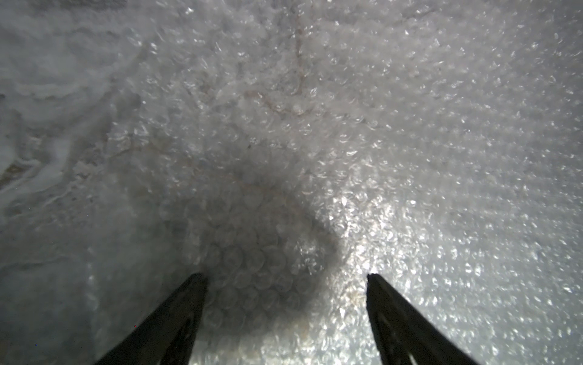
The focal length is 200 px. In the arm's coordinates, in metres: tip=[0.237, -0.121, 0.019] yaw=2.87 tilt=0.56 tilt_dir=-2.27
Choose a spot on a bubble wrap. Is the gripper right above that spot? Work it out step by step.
Bubble wrap: at (362, 221)
Going straight down, the gripper lands at: (281, 277)
Error right in the image ~ 0.047 m
Error up in the image ~ 0.026 m
Image right, in the arm's axes = (cos(yaw), sin(yaw)) = (cos(2.87), sin(2.87)) = (-0.963, 0.268)
Image up, in the arm's axes = (-sin(yaw), cos(yaw)) = (-0.268, -0.963)
Move = error right * image right + error up * image up = 0.047 * (-0.963, 0.268) + 0.026 * (-0.268, -0.963) = (-0.052, -0.012) m
New position = tip + move = (0.237, -0.121) + (-0.052, -0.012) = (0.185, -0.133) m
Distance to move = sqrt((-0.052)**2 + (-0.012)**2) = 0.053 m
Lined up (within 0.02 m)? 0.053 >= 0.02, so no
